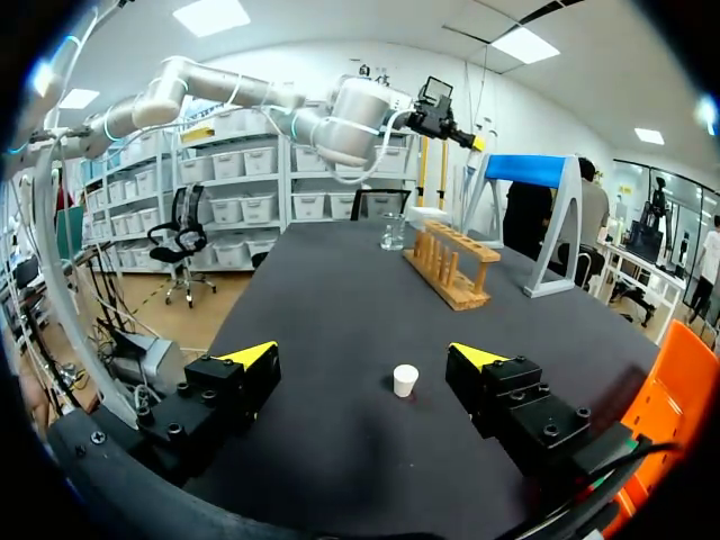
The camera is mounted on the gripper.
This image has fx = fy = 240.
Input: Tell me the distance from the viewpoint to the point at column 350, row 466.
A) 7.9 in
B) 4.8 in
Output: B
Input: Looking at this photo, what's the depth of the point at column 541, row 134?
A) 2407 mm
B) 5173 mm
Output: A
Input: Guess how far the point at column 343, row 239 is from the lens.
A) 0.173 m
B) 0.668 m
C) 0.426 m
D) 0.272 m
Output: B
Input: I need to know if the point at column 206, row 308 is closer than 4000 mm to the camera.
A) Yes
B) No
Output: A
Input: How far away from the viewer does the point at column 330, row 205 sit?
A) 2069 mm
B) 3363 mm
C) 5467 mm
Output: A
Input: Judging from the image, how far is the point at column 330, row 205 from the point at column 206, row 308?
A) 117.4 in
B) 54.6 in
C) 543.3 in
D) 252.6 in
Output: B
